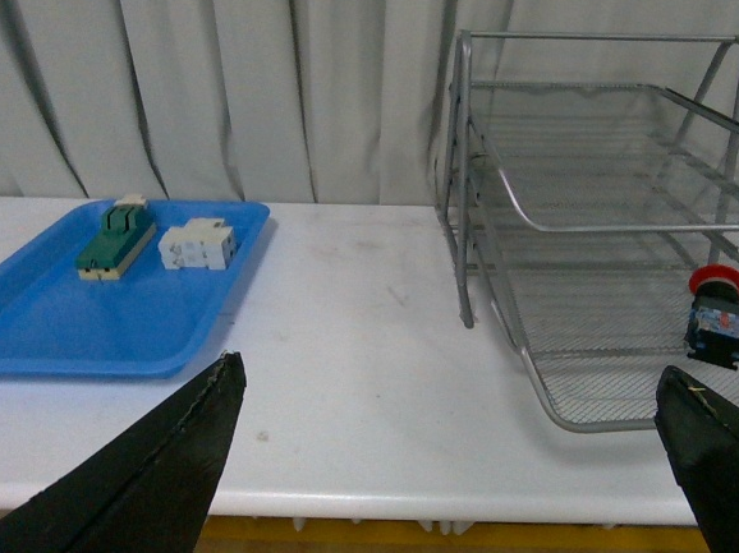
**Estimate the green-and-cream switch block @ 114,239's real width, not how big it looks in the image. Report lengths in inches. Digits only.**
2.2

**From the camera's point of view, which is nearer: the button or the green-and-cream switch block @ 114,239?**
button

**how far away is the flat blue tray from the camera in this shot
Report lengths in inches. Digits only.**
20.2

